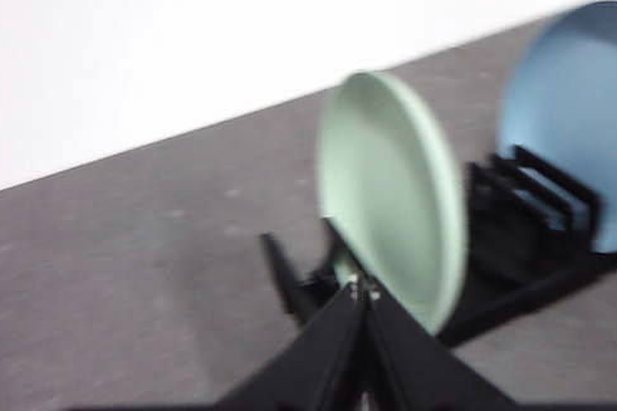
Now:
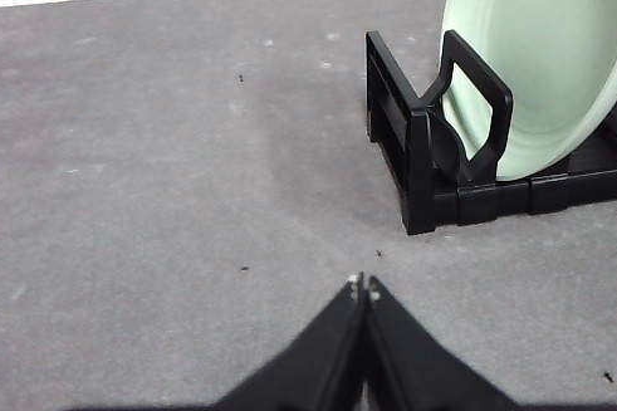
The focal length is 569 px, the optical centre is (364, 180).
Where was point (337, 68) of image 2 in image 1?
[243, 232]
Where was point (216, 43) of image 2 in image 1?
[129, 224]
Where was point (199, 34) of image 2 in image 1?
[110, 217]
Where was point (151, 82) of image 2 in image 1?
[77, 288]
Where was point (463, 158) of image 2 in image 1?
hidden
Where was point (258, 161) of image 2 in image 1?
[192, 360]
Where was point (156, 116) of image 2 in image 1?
[90, 329]
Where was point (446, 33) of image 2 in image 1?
[323, 218]
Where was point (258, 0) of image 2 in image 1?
[158, 161]
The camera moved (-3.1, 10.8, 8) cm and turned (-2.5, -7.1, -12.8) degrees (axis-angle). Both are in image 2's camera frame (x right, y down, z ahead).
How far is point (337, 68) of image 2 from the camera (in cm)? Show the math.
In image 1: (243, 232)
Lens distortion: small
Without the rotation = (243, 232) rotated by (2.5, 7.1, 12.8) degrees = (309, 187)
Shift in y = 187 − 68 = 119 px
Pixels from centre = 187 − 180 = 7 px
Depth = (focal length × move down − pixels from centre × move ahead) ÷ shift = (569 × 10.8 − 7 × 8) ÷ 119 = (6145.2 − 56) ÷ 119 = 6089.2 ÷ 119 = 51.2 cm
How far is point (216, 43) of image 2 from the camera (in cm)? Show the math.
In image 1: (129, 224)
Lens distortion: small
Without the rotation = (129, 224) rotated by (2.5, 7.1, 12.8) degrees = (207, 155)
Shift in y = 155 − 43 = 112 px
Pixels from centre = 155 − 180 = -25 px
Depth = (focal length × move down − pixels from centre × move ahead) ÷ shift = (569 × 10.8 − (-25) × 8) ÷ 112 = (6145.2 − (-200)) ÷ 112 = 6345.2 ÷ 112 = 56.7 cm
